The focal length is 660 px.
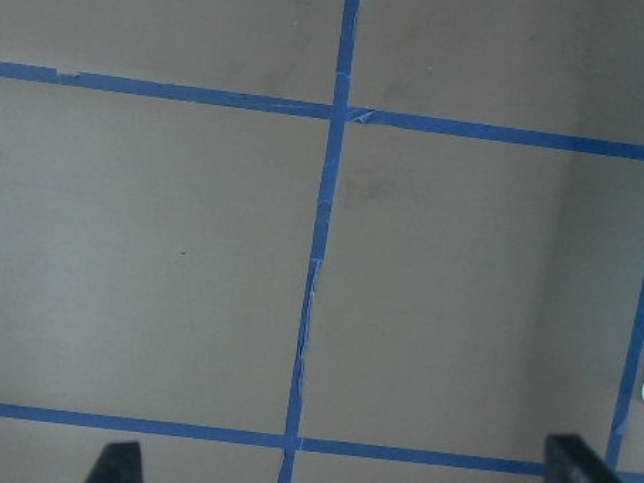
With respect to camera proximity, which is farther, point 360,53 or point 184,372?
point 184,372

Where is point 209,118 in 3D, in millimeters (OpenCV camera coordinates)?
(-76, -84, 440)

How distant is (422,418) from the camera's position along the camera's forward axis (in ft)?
1.61

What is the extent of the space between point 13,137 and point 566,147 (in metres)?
0.38

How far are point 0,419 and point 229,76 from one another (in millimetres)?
296

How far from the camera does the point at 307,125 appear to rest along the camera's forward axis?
44.6 centimetres

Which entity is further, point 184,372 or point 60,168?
point 184,372

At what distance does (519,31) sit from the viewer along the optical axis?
443mm

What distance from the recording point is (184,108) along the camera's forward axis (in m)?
0.44

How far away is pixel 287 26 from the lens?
43.3cm

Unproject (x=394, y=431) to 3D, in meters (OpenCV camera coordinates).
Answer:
(0.053, 0.139, 0.490)

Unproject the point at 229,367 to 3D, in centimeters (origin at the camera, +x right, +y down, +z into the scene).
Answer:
(-6.6, 9.0, 47.3)

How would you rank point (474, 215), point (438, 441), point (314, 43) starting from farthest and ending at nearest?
point (438, 441), point (474, 215), point (314, 43)

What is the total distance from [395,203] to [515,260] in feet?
0.31

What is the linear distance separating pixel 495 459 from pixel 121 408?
27.6 centimetres

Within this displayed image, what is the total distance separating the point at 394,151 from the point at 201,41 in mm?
150

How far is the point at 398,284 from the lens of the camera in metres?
0.47

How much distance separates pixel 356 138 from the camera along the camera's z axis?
449 millimetres

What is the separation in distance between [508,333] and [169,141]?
0.904ft

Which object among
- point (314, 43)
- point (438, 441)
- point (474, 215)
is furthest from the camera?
point (438, 441)

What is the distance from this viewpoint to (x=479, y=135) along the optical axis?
1.490ft

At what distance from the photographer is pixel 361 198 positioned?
17.99 inches

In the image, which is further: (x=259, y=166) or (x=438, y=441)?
(x=438, y=441)
